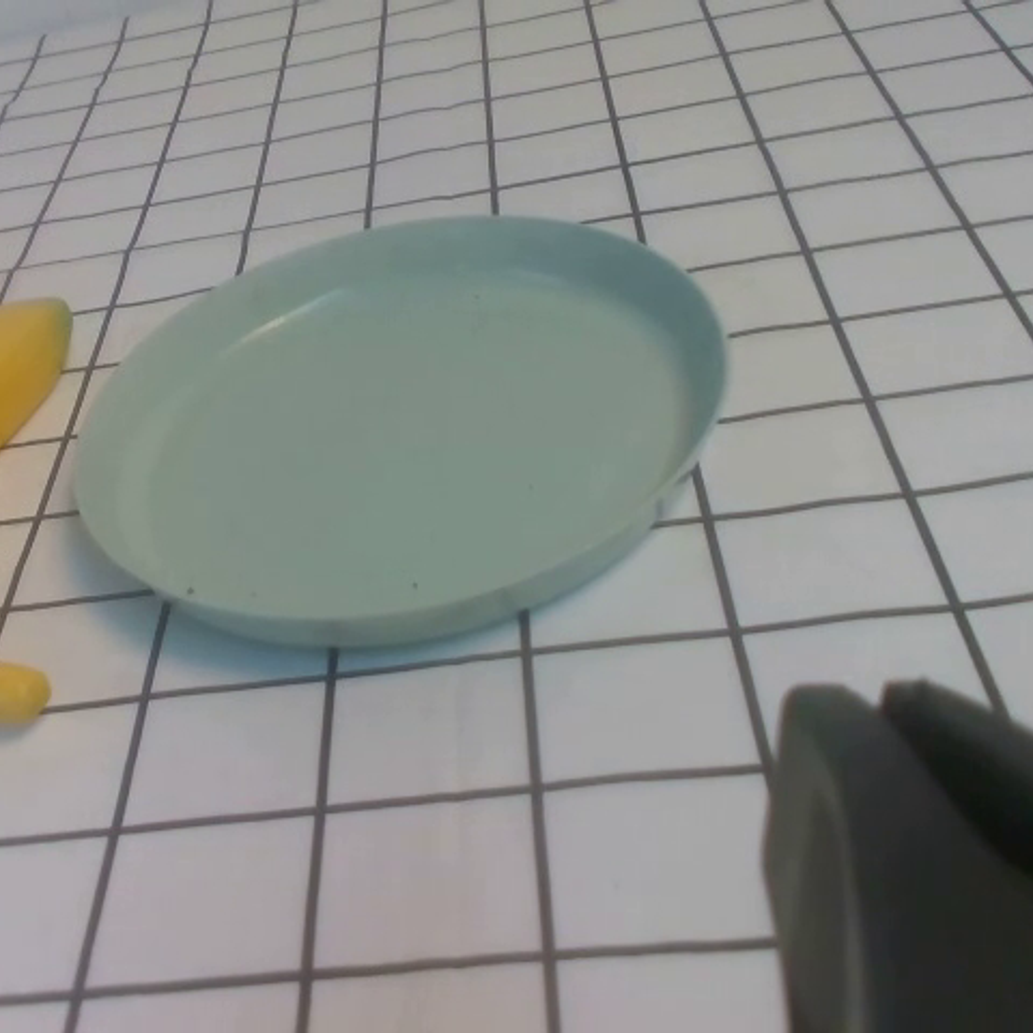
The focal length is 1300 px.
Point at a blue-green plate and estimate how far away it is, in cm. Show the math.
Location: (405, 431)
Edge pixels: (79, 494), (724, 373)
Apparent size = √((724 - 79)² + (494 - 373)²) = 656 px
Physical size ≈ 19.3 cm
Depth = focal length × physical size / apparent size = 1300 × 19.3 / 656 = 38.2 cm
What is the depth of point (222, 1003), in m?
0.27
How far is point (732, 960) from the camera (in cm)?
25.7
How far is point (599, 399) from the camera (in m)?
0.40
